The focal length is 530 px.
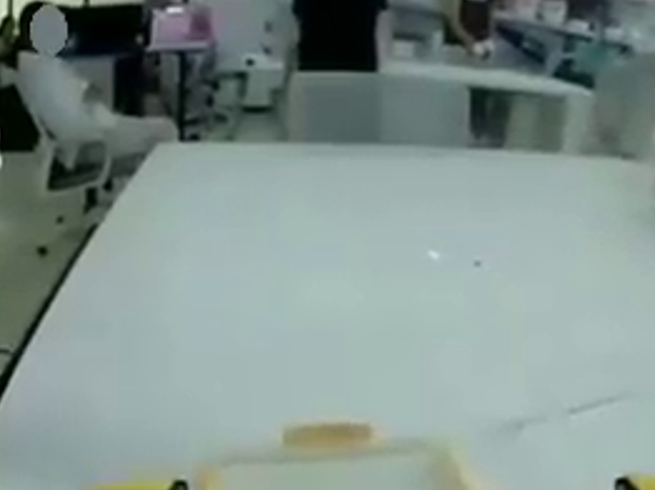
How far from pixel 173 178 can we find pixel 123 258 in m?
0.33

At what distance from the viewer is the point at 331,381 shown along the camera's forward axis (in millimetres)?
439

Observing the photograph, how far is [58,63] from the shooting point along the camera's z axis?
1919 millimetres

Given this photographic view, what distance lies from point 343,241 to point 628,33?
449.6 cm

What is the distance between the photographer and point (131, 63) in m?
3.77

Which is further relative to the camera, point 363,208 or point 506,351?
point 363,208

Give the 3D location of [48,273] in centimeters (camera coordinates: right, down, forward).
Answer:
(-131.3, 13.4, 225.2)

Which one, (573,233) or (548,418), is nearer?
(548,418)

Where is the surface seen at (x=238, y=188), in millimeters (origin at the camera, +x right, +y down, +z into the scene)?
(-152, -95, 896)

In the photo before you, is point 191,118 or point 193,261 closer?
point 193,261

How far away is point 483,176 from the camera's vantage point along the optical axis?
3.389 feet

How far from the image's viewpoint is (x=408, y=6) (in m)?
4.23

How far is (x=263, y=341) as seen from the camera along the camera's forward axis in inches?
19.30

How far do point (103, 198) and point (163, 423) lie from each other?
2.19 metres

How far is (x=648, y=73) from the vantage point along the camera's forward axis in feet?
4.58

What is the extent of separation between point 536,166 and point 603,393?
0.83 meters

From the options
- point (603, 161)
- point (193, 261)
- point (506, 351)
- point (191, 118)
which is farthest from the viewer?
point (191, 118)

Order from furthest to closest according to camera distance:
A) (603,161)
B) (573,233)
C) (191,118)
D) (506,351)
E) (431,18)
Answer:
(431,18), (191,118), (603,161), (573,233), (506,351)

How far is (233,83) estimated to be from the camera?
11.853 ft

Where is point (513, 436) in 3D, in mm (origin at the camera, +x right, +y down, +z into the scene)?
(139, 148, 373)

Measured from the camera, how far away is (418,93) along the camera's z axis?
3.923 ft

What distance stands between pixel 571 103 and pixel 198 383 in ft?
9.92

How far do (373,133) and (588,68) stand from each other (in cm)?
349.5
